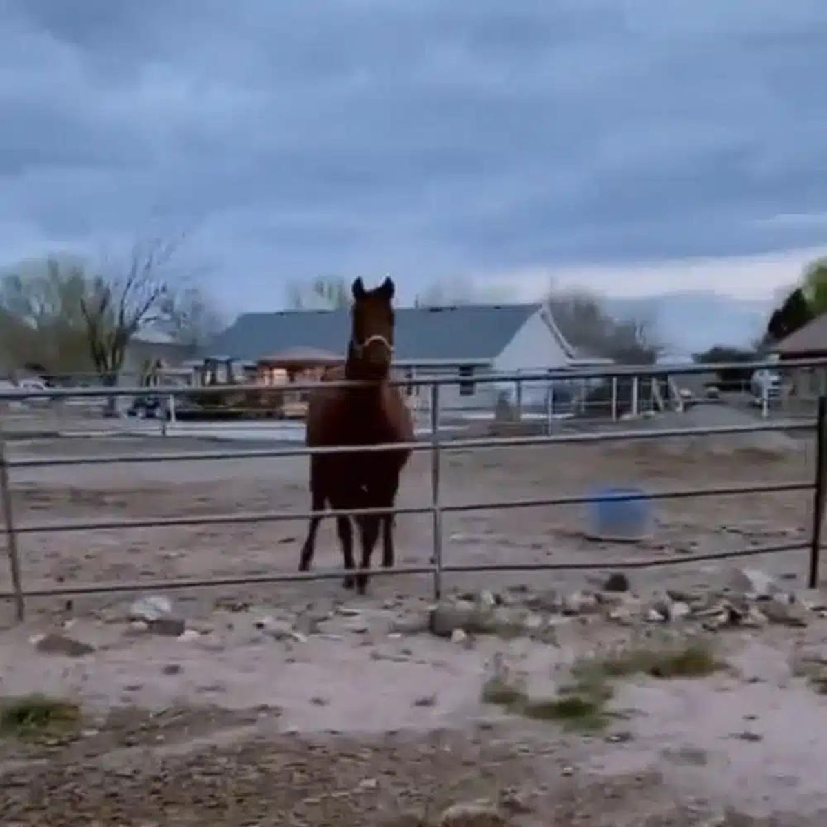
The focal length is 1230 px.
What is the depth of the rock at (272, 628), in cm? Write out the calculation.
Edge pixels: (254, 622), (295, 634)
True size ≈ 17.0 cm
Apparent size = √((295 − 254)² + (634 − 622)²) = 43 px
Depth = focal length × true size ÷ apparent size = 1230 × 17.0 ÷ 43 = 486.3 cm
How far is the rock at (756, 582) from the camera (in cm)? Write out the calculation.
Edge pixels: (729, 579), (778, 589)
True size ≈ 22.7 cm
Apparent size = √((778 − 729)² + (589 − 579)²) = 50 px
Depth = focal length × true size ÷ apparent size = 1230 × 22.7 ÷ 50 = 558.4 cm
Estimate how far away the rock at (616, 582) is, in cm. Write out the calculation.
Edge pixels: (603, 585), (629, 584)
True size ≈ 12.3 cm
Apparent size = √((629 − 603)² + (585 − 584)²) = 26 px
Depth = focal length × true size ÷ apparent size = 1230 × 12.3 ÷ 26 = 581.9 cm
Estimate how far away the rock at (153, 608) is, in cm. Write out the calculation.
Edge pixels: (129, 608), (172, 608)
True size ≈ 18.5 cm
Apparent size = 172 − 129 = 43 px
Depth = focal length × true size ÷ apparent size = 1230 × 18.5 ÷ 43 = 529.2 cm
